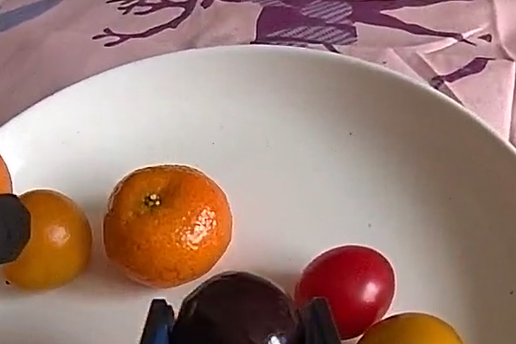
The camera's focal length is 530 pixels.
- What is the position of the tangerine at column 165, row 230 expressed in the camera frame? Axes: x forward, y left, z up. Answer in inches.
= (6.7, 1.0, -0.6)
